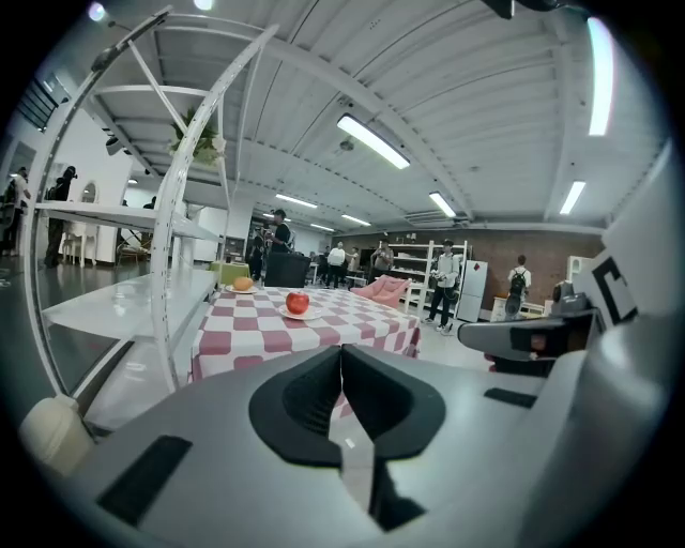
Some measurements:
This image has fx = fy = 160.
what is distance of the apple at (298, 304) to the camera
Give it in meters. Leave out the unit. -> 0.511
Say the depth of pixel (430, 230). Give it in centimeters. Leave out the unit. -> 486.1
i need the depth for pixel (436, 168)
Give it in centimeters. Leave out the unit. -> 220.9
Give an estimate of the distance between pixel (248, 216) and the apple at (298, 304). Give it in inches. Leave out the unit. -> 184.8
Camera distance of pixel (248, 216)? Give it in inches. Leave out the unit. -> 162.2
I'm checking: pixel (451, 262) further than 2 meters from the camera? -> yes
